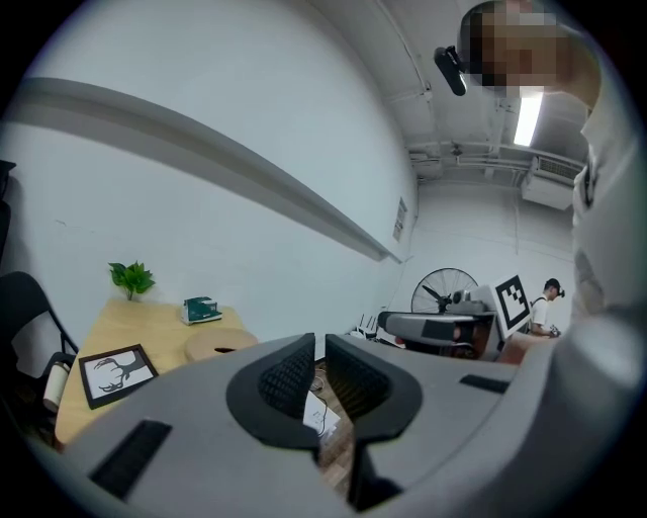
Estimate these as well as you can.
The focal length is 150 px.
* **point-to-point distance the spot at [226, 279]–the fan near [445, 294]:** 199 centimeters.
* **point-to-point distance the teal box near [201, 310]–the spot at [406, 172]:** 281 centimeters.
* **point-to-point distance the spot at [202, 182]–the spot at [376, 236]:** 147 centimeters.
* **point-to-point distance the spot at [318, 326]–the spot at [417, 263]:** 200 centimeters.
* **the spot at [417, 263] camera distance:** 239 centimeters.
* **more distant: the fan near [445, 294] or the teal box near [201, 310]:** The fan.
* **distance camera to the spot at [406, 172]:** 201 centimeters.
* **which nearer the spot at [318, 326] or the spot at [389, 274]:** The spot at [318, 326].
